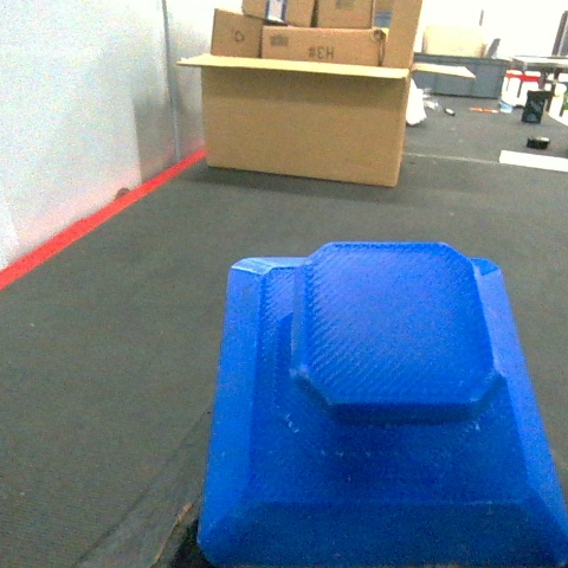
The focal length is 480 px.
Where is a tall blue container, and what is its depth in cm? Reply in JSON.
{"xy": [379, 440], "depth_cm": 6.2}
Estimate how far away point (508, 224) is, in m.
0.935
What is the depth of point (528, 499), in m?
0.060
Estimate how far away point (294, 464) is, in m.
0.061
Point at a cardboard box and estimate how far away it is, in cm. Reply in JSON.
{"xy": [292, 44], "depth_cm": 101.8}
